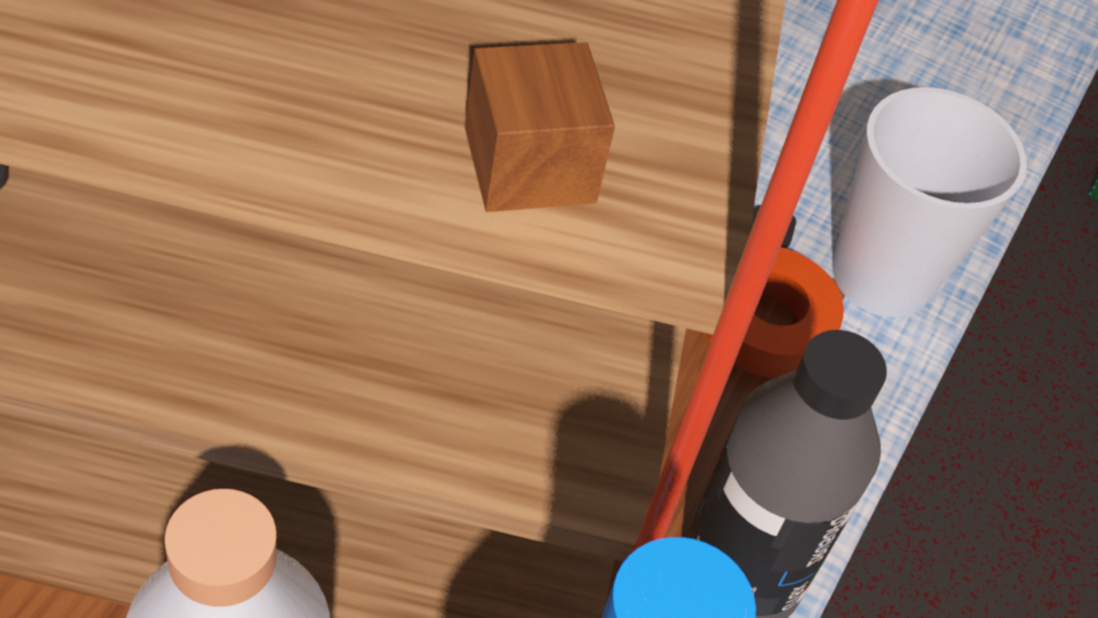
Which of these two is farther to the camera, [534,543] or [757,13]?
[534,543]

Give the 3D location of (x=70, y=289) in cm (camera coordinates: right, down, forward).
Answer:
(-16.7, -0.7, 53.4)

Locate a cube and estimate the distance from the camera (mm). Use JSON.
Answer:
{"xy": [538, 126], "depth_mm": 387}

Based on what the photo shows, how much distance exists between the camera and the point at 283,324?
53.7 cm

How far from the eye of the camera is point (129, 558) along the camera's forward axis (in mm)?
618

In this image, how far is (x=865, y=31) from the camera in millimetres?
318

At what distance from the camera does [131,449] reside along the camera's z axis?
2.127 feet

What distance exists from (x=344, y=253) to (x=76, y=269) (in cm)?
9.4

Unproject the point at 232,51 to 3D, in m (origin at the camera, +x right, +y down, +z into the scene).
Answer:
(-0.089, -0.073, 0.432)

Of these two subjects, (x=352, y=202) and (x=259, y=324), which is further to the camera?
(x=259, y=324)

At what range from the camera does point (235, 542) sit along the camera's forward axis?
0.42 meters

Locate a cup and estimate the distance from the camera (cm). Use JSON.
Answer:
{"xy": [907, 224], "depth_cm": 69.9}

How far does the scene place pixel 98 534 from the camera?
623mm

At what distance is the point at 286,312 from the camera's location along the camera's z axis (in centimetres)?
54.1

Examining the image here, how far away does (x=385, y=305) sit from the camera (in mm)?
548

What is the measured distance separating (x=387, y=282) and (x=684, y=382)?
0.698 feet

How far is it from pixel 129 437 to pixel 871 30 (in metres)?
0.54

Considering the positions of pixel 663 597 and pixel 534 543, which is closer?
pixel 663 597

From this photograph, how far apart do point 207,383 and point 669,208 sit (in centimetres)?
18.7
